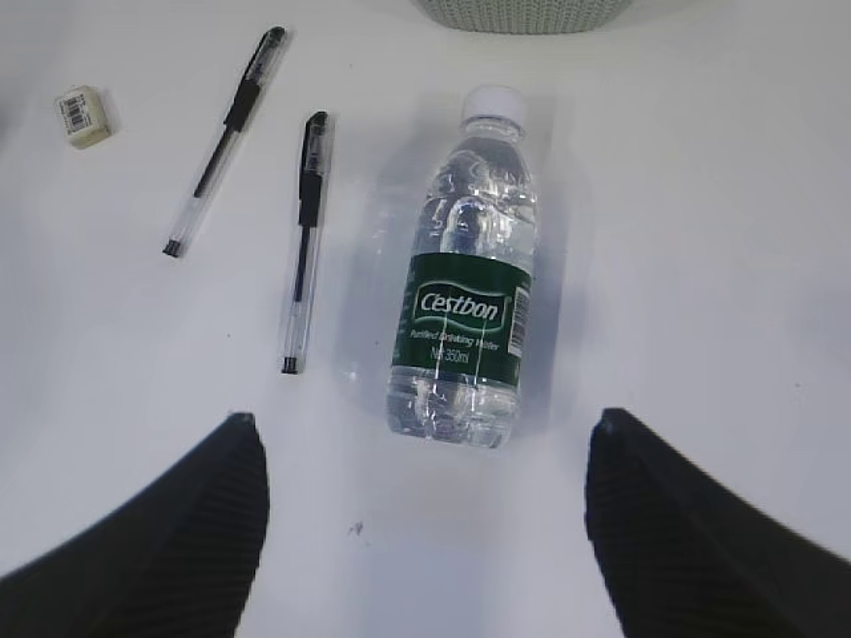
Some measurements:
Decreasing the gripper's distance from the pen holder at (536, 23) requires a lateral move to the right.
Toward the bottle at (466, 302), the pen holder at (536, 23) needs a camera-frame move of 43 millimetres left, 153 millimetres down and 74 millimetres back.
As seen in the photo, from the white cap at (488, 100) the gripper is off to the left.
